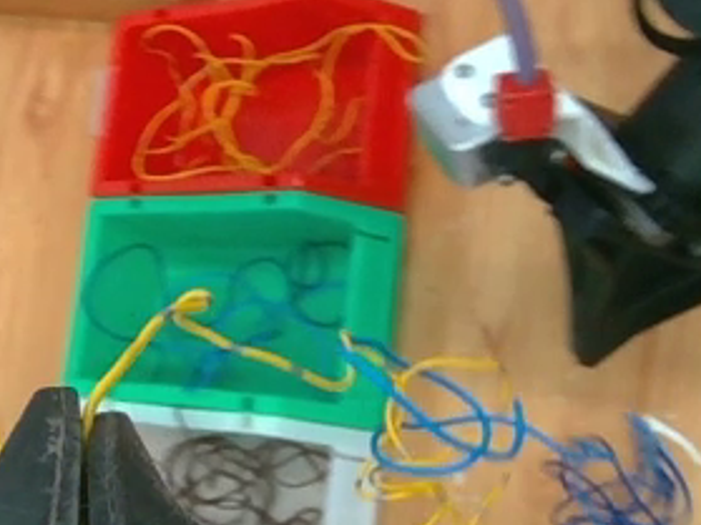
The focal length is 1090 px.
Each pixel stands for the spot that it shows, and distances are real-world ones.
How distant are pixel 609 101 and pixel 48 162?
378 millimetres

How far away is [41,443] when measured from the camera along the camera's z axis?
11.7 centimetres

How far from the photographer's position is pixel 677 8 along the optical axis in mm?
375

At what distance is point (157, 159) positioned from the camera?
2.167 ft

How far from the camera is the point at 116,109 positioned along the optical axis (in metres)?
0.66

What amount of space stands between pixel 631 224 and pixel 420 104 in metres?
0.09

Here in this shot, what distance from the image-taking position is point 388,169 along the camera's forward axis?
24.66 inches

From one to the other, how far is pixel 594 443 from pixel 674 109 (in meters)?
0.22

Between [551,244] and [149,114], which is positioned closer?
[551,244]

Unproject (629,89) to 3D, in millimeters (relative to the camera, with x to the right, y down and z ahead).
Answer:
(142, -92, 629)

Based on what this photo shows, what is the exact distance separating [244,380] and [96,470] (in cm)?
55.9

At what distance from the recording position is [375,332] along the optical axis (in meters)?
0.61

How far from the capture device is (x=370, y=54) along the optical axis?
65.0 cm

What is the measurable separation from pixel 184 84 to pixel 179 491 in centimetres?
25.2

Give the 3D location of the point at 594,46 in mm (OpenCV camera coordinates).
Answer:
(127, -118, 641)

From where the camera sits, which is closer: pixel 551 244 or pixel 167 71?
pixel 551 244

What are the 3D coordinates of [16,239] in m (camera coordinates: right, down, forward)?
(-0.242, -0.017, 0.763)

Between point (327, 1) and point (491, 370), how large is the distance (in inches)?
8.82

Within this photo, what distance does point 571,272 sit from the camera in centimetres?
49.7

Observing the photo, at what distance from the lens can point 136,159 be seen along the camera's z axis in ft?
2.16
